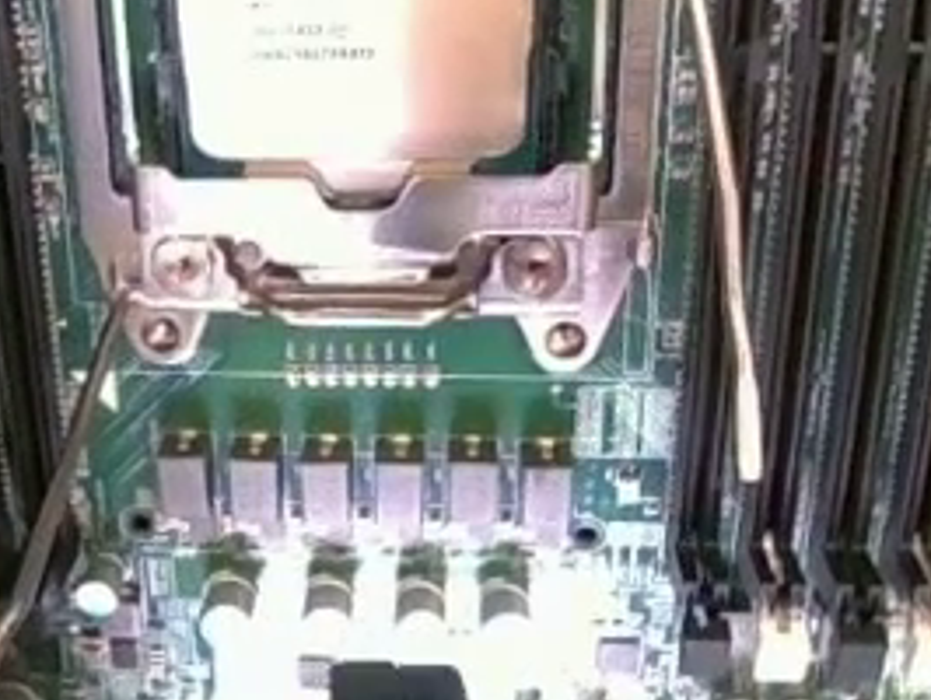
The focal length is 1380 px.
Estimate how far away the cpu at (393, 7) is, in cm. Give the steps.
Real size ≈ 4.4 cm
Endpoints: (173, 7), (533, 7)
Size in pixels = 533 - 173 = 360 px
Distance from the camera = focal length × real size / size in pixels = 1380 × 4.4 / 360 = 16.9 cm
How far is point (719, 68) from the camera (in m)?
0.171
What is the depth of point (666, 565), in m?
0.202
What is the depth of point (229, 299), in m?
0.189
